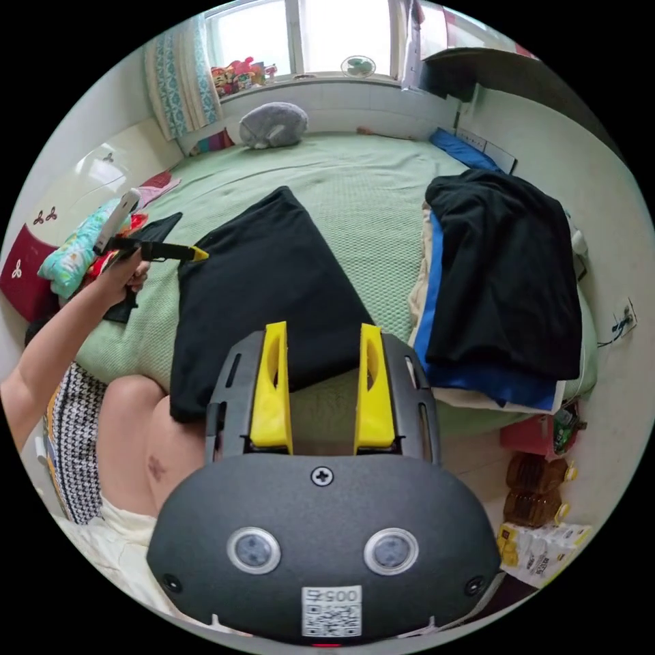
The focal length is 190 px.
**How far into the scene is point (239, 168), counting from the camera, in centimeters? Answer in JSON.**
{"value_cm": 59.9}

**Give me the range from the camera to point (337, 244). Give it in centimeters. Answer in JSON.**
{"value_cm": 30.9}

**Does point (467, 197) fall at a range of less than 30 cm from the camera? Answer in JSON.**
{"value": true}

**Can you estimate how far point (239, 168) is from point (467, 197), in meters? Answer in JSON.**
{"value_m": 0.902}

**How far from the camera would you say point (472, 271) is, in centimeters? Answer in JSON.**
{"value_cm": 12.8}

